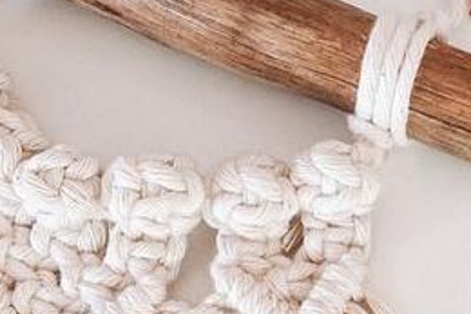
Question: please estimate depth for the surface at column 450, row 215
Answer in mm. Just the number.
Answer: 509

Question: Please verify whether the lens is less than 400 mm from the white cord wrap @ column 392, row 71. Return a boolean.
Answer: false

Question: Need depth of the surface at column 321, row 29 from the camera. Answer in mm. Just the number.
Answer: 497

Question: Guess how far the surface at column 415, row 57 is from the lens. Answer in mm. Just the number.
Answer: 494

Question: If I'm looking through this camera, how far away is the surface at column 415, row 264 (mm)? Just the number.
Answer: 504

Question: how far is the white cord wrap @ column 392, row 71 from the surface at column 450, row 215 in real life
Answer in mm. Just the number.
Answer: 36

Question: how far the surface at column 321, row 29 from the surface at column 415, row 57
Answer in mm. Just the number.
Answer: 21

